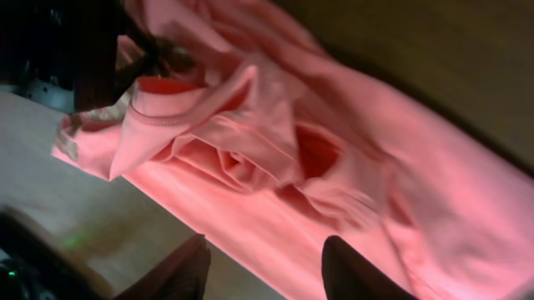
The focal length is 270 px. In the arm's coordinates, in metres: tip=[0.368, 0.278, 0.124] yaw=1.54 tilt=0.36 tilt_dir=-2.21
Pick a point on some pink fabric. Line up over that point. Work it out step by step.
Pink fabric: at (288, 155)
Where the gripper would land: (308, 167)
Error right in the image ≈ -0.011 m
Error up in the image ≈ 0.013 m
Image right, in the arm's axes = (cos(yaw), sin(yaw)) = (cos(1.54), sin(1.54)) = (0.031, 1.000)
Image up, in the arm's axes = (-sin(yaw), cos(yaw)) = (-1.000, 0.031)
Move = error right · image right + error up · image up = -0.011 · (0.031, 1.000) + 0.013 · (-1.000, 0.031) = (-0.013, -0.011) m
Goal = tip + move = (0.368, 0.278) + (-0.013, -0.011) = (0.355, 0.267) m
Distance to move = √((-0.013)² + (-0.011)²) = 0.017 m
Lined up already (within 0.02 m)? 0.017 < 0.02, so yes
